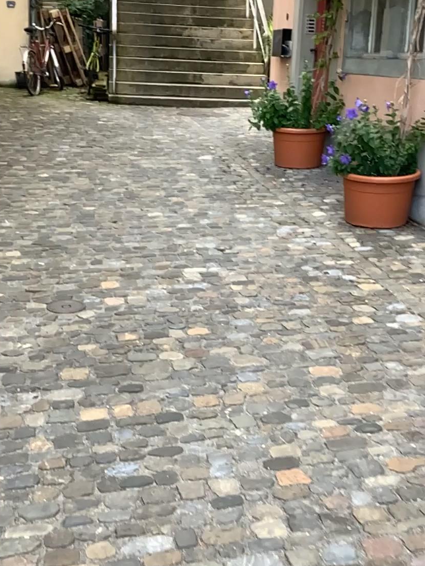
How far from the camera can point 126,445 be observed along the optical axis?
9.22 ft

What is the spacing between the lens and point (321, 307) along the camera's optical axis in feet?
13.4

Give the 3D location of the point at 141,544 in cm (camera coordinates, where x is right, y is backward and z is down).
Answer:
(-20, -230, 74)

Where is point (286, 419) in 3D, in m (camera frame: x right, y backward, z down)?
(0.27, -3.00, 0.50)

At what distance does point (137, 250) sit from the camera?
4877mm

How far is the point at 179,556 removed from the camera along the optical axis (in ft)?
7.39

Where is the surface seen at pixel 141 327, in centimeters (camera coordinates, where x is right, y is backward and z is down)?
(-33, -379, 20)

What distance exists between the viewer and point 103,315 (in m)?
3.90

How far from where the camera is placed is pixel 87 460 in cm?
272

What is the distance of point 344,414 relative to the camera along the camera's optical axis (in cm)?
303

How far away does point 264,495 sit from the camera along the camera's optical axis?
2535 millimetres

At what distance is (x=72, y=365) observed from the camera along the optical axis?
340 centimetres

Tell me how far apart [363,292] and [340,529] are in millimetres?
2075
